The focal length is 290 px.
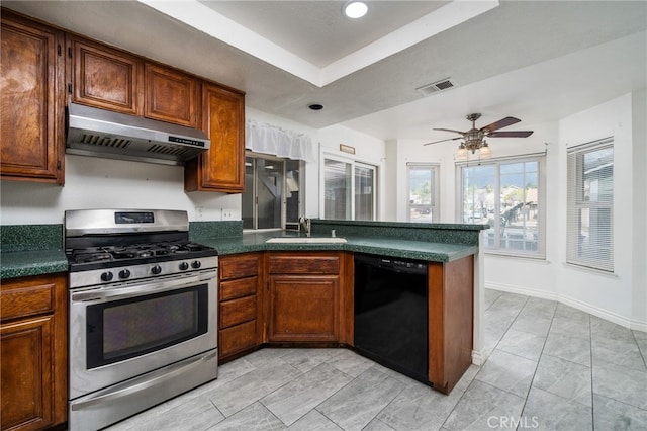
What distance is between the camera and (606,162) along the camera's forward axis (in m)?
3.44

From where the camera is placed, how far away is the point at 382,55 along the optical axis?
2078mm

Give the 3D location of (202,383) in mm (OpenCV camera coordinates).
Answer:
(-832, 1159, 1964)

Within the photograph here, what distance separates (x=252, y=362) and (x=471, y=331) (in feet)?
5.78

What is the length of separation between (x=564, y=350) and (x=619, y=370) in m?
0.35

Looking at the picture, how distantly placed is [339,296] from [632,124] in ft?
12.0

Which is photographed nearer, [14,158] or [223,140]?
[14,158]

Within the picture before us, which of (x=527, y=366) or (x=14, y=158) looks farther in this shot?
(x=527, y=366)

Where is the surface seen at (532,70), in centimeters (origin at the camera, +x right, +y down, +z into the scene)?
(193, -134, 264)

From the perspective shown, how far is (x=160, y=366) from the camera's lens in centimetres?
178

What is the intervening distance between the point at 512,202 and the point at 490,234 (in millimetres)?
593

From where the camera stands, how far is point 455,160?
5031mm

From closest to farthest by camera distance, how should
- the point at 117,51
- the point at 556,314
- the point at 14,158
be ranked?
the point at 14,158, the point at 117,51, the point at 556,314

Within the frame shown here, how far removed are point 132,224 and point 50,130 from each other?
0.76 meters

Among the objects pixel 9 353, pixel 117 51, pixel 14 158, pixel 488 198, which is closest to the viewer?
pixel 9 353

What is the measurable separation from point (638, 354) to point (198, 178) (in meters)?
4.02

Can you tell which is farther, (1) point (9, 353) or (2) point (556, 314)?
(2) point (556, 314)

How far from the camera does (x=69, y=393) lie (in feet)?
5.01

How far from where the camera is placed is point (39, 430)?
4.88 ft

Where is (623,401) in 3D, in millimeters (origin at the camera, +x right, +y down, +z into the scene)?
(1906, 1180, 1813)

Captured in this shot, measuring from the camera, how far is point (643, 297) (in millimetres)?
3000

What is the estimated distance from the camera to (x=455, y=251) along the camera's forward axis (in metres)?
1.91

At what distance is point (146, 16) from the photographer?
5.45 ft
